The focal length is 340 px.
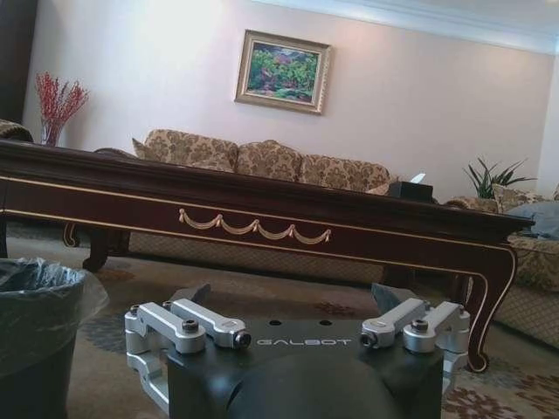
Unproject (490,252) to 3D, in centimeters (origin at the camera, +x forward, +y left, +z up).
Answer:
(107.2, -68.0, -13.0)

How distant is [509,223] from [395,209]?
369mm

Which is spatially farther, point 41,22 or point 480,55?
point 480,55

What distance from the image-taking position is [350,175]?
2.82 m

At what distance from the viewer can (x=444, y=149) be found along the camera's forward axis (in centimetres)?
320.1

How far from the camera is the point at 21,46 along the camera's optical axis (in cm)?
281.1

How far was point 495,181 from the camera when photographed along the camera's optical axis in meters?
2.92

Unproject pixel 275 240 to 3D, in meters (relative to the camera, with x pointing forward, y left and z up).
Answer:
(1.029, -0.002, -0.087)

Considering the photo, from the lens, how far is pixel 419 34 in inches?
125.74

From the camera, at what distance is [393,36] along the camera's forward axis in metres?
3.18

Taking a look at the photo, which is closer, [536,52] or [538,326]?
[538,326]

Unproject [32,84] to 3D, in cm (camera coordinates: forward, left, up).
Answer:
(296.5, 211.4, 111.3)

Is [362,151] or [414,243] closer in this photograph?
[414,243]

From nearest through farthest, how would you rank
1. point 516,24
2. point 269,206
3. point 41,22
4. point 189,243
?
point 269,206
point 189,243
point 41,22
point 516,24

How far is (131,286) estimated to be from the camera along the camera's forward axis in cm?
151.1

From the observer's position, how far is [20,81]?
9.367 ft

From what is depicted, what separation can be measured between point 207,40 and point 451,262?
9.394 ft

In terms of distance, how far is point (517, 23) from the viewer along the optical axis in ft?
10.53

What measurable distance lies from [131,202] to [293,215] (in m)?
0.48

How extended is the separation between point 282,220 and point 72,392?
645 mm

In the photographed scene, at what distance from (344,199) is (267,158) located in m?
1.87

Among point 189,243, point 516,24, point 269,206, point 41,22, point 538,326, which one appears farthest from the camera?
point 516,24

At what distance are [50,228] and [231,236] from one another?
8.120ft
